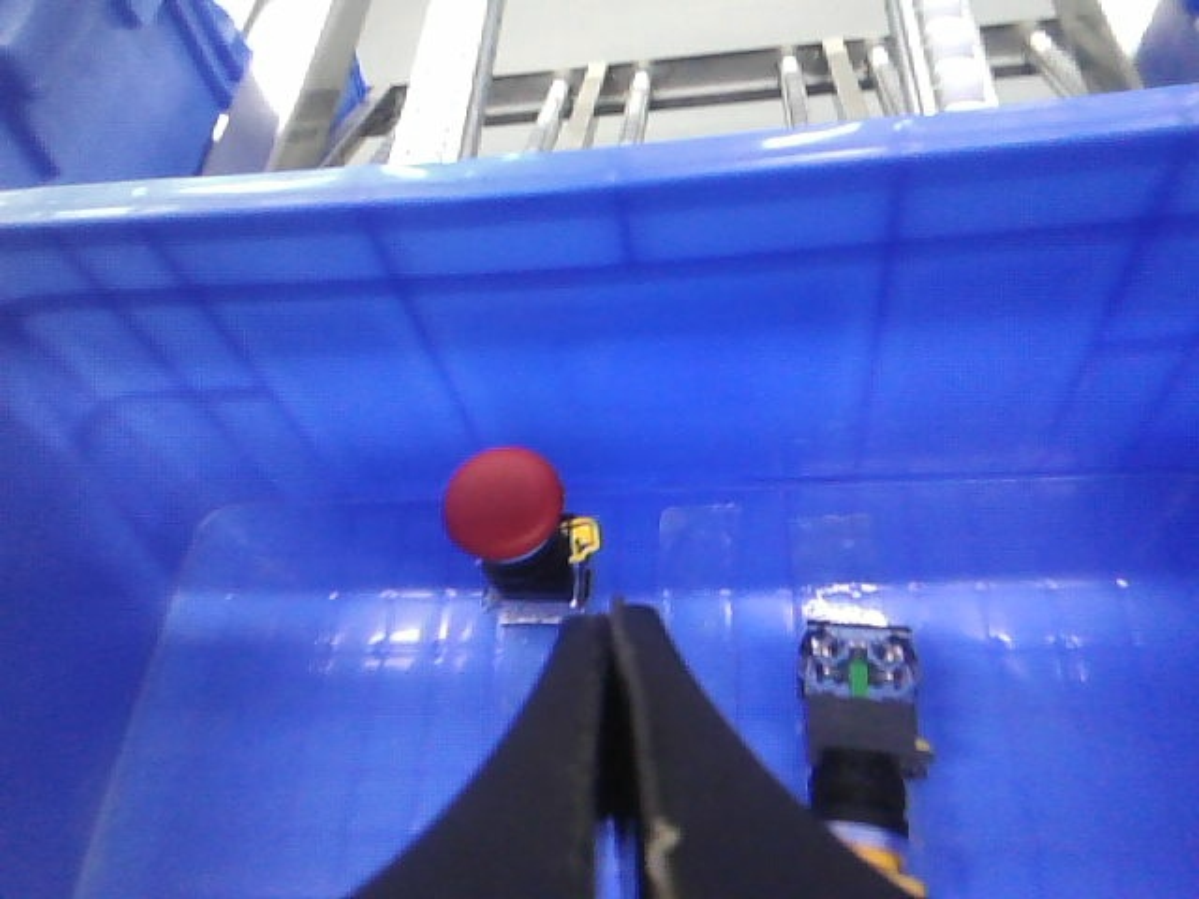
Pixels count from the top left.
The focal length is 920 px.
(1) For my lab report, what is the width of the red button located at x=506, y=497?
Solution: 3.6 cm
